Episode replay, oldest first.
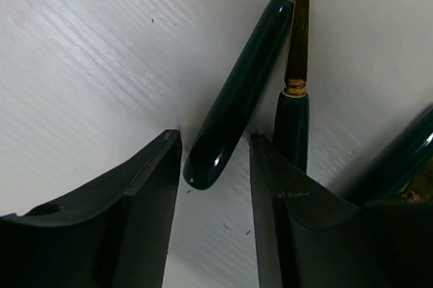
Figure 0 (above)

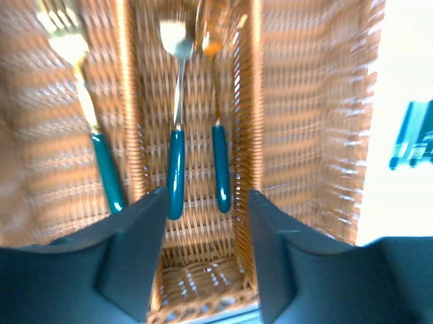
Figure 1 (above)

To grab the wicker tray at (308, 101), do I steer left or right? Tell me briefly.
The wicker tray at (308, 101) lies to the gripper's right.

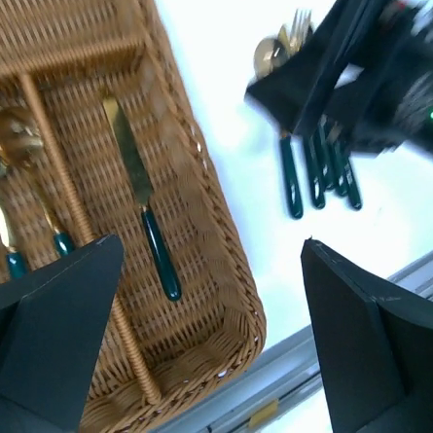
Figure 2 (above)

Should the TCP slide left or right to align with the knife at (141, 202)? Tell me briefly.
The lateral correction needed for the knife at (141, 202) is to the left.

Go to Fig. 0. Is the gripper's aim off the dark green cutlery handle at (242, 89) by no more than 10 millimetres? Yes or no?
No.

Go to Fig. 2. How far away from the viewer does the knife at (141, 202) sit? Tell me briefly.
From where the picture was taken, the knife at (141, 202) is about 325 millimetres away.

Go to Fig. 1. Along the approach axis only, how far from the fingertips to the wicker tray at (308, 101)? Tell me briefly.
The gripper's remaining advance to be level with the wicker tray at (308, 101) is 128 millimetres.

